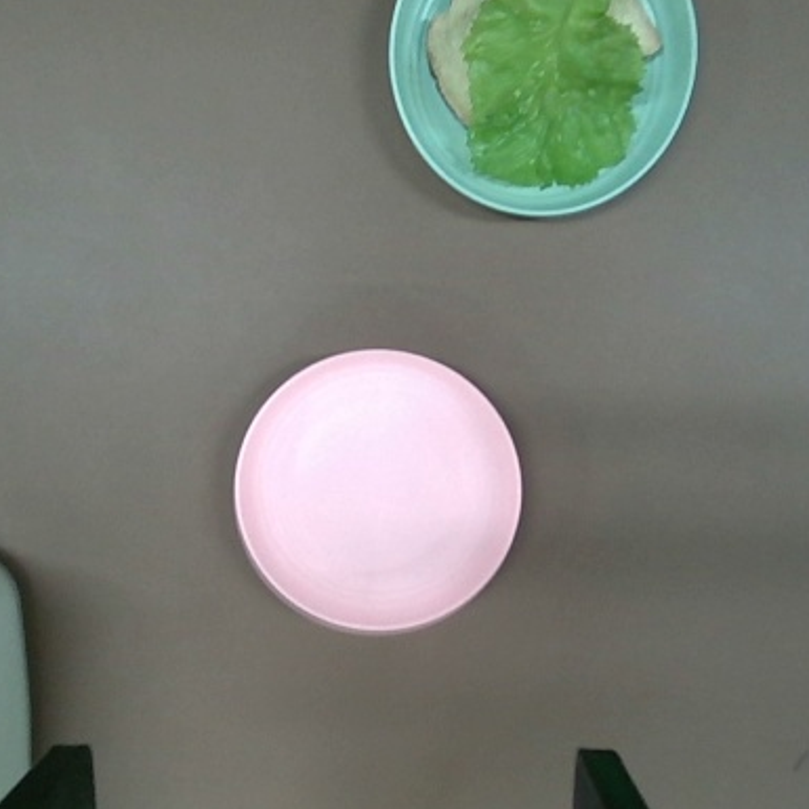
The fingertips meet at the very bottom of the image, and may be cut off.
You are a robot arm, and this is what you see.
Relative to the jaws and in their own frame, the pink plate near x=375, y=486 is 0.3 centimeters to the right, 2.9 centimeters up and 41.3 centimeters forward.
